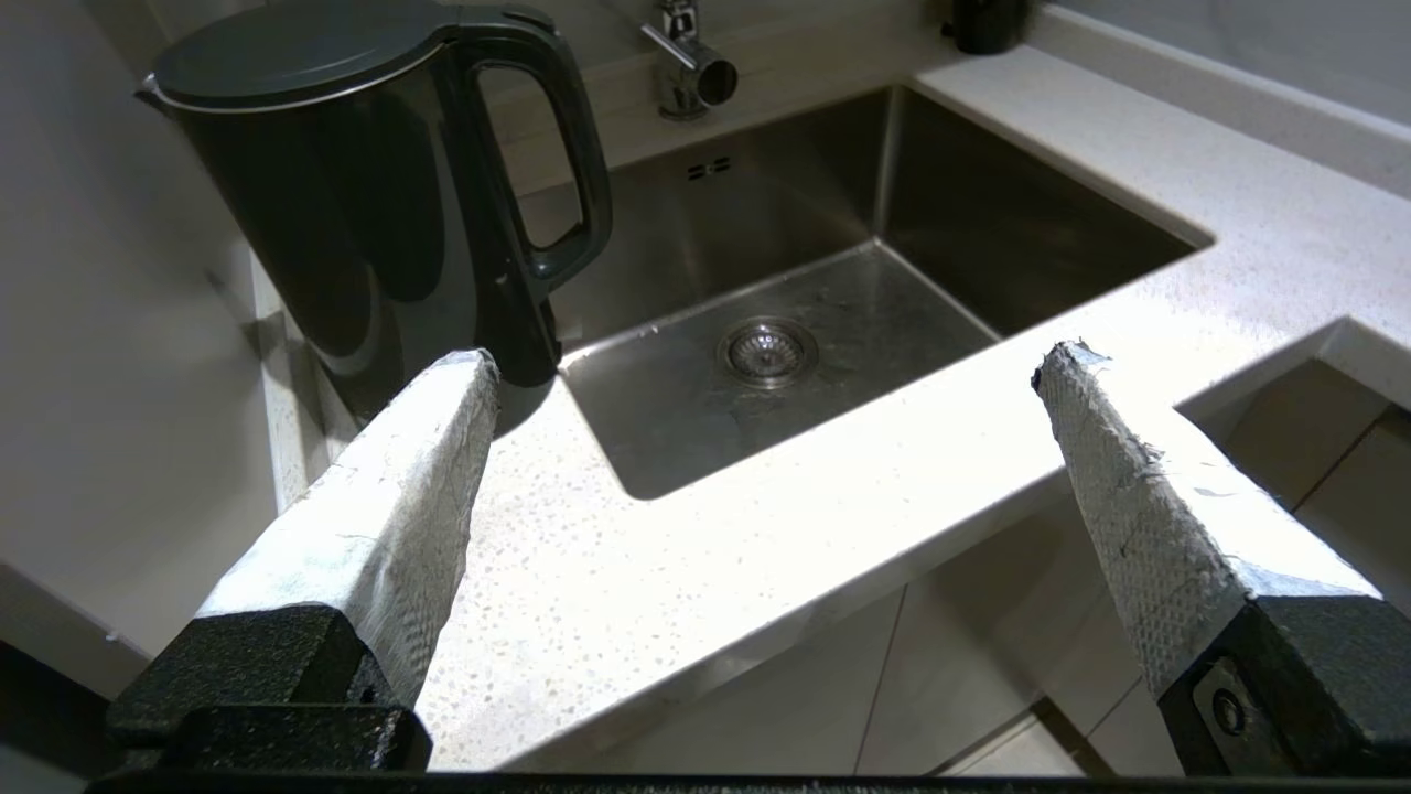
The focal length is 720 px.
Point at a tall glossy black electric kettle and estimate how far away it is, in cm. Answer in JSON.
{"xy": [374, 200], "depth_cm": 33.4}
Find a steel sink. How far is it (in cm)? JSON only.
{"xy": [771, 331], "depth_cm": 84.5}
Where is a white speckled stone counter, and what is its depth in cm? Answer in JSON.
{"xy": [616, 597], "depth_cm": 37.5}
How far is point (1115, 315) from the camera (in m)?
0.502
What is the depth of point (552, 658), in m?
0.354
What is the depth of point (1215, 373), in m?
0.458
